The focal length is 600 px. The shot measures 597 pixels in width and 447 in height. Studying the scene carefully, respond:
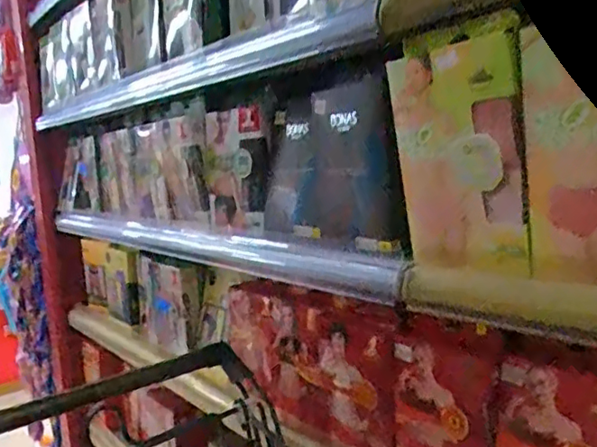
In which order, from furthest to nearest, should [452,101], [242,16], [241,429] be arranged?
1. [242,16]
2. [241,429]
3. [452,101]

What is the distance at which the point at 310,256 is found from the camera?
0.718m

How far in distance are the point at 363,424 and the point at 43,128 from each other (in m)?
1.205

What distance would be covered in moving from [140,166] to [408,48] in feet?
2.544

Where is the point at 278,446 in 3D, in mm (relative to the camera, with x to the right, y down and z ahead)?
(-27, 299, 802)

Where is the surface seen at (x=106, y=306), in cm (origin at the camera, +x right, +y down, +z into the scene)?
(-47.1, 20.5, 147.1)

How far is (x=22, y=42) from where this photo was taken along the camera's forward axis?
5.544ft

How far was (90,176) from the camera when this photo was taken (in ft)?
4.773

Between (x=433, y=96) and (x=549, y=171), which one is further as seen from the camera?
(x=433, y=96)

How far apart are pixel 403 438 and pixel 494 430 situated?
0.115 metres

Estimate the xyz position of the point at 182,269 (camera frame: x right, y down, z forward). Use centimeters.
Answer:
(-20.8, 8.2, 107.5)

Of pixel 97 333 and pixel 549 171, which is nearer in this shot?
pixel 549 171

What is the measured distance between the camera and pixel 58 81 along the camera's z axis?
1.760 metres

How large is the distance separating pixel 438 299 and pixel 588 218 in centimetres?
16.4

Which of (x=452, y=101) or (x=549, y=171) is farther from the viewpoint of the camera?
(x=452, y=101)

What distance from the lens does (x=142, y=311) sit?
1283 mm

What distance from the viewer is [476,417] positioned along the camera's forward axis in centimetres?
56.2

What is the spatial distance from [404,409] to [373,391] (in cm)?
4.8

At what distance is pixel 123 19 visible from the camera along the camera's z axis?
46.46 inches

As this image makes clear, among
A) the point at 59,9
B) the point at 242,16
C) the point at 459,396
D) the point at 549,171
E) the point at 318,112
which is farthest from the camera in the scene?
the point at 59,9

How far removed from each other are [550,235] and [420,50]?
0.634 feet

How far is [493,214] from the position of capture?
0.491m

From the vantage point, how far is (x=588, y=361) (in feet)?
1.569
